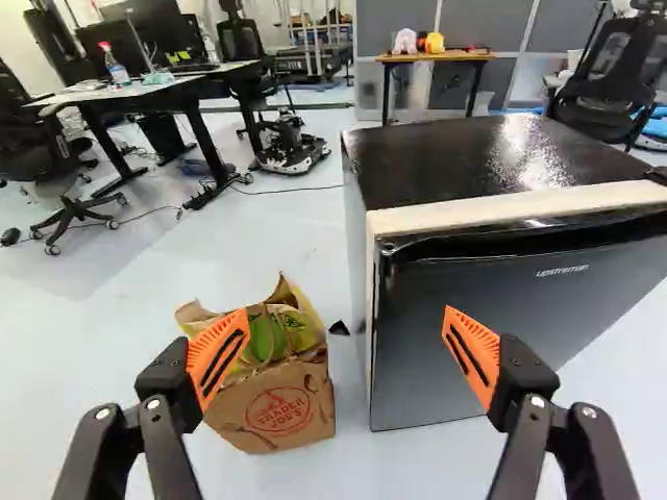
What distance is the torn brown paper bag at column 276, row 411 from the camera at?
69.9 centimetres
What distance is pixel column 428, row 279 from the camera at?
29.4 centimetres
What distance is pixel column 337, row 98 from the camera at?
421.1 centimetres
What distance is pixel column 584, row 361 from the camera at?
91.6 centimetres
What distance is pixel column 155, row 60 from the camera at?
162.0 centimetres
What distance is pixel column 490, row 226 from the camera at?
28.2 centimetres
